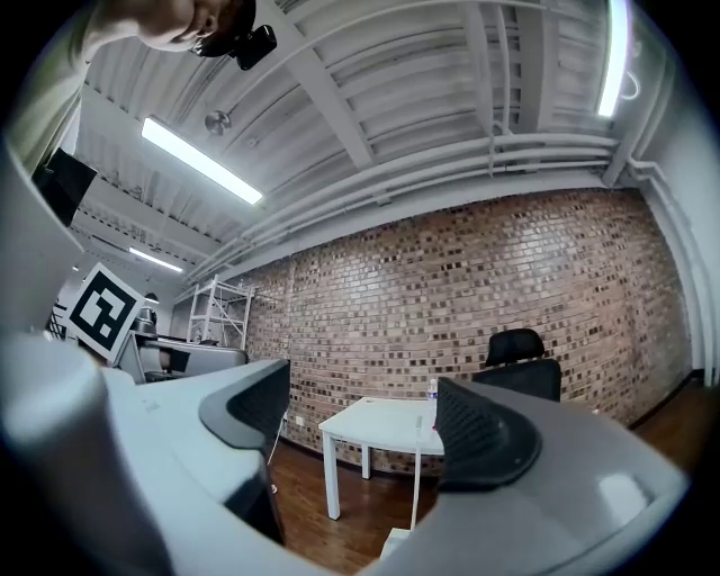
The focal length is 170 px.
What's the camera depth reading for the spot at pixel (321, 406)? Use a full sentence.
As far as I can tell, the spot at pixel (321, 406) is 1.32 meters from the camera.

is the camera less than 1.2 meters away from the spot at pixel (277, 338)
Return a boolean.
false

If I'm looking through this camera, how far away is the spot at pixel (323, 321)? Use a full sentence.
Looking through the camera, the spot at pixel (323, 321) is about 1.60 meters away.

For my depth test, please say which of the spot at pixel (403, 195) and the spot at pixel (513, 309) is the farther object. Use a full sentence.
When the spot at pixel (403, 195) and the spot at pixel (513, 309) are compared by camera distance, the farther is the spot at pixel (403, 195).

